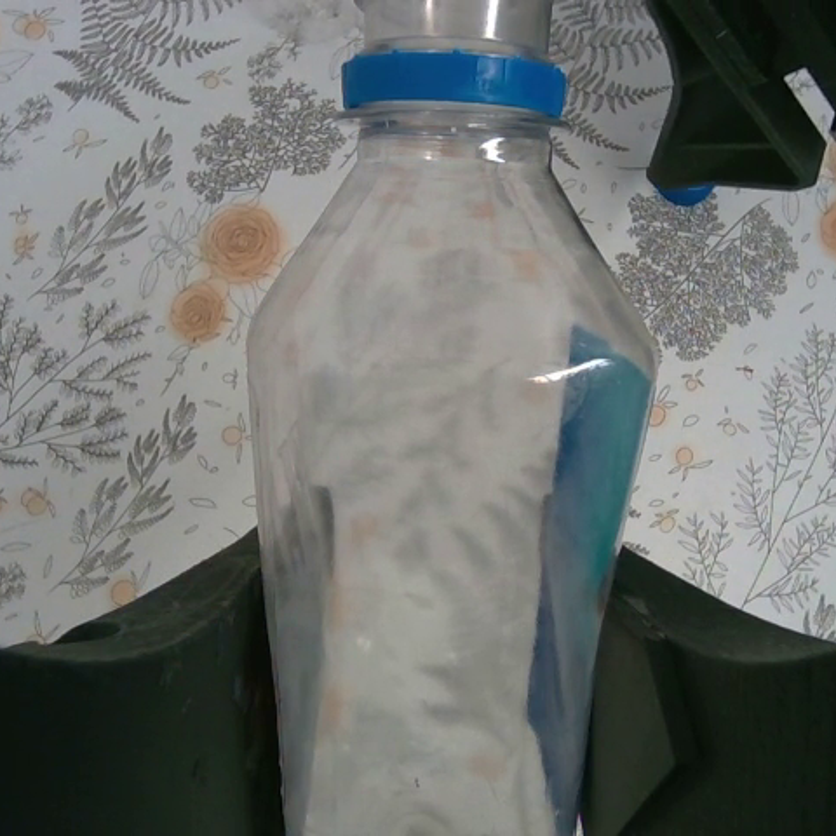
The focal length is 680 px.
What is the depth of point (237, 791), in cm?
7.9
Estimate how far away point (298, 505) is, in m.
0.09
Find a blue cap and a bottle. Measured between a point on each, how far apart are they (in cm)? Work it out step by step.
Blue cap: pixel (380, 77), depth ≈ 8.1 cm
Bottle: pixel (450, 352), depth ≈ 7.6 cm
Offset across the image ≈ 3.4 cm
Depth offset = 8.1 - 7.6 = 0.5 cm
Distance = √(offset across the image² + depth offset²) = √(3.4² + 0.5²) = 3.4 cm
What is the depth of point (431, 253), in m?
0.08
